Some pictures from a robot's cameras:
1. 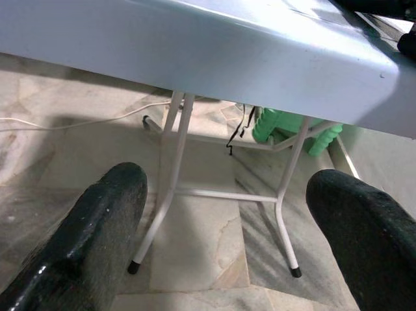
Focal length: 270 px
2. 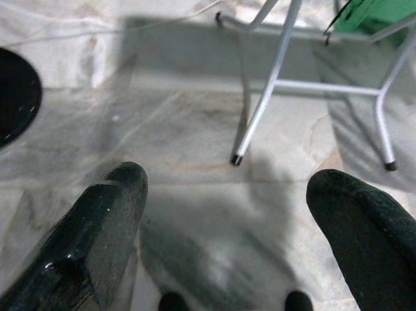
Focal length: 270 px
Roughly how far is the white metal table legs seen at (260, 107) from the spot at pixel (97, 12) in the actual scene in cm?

68.7 centimetres

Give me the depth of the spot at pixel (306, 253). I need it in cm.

71.5 centimetres

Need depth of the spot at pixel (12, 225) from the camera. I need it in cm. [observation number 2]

65.9 centimetres

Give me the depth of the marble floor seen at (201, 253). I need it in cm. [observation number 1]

83.6 centimetres

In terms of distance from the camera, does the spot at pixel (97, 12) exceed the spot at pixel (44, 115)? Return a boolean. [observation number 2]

True

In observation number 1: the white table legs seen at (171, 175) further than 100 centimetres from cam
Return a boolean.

False

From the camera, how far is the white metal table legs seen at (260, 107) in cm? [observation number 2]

76.0 centimetres

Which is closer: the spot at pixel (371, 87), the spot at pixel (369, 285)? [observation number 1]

The spot at pixel (369, 285)

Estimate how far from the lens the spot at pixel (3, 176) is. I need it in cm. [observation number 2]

70.2 centimetres

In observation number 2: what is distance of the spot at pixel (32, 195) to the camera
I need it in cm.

69.2 centimetres

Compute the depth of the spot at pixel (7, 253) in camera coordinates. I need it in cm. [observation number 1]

72.0 centimetres

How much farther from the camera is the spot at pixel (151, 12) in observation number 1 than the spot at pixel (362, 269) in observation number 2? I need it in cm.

4.8 centimetres

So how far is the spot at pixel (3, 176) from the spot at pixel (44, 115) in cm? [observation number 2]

20.3 centimetres

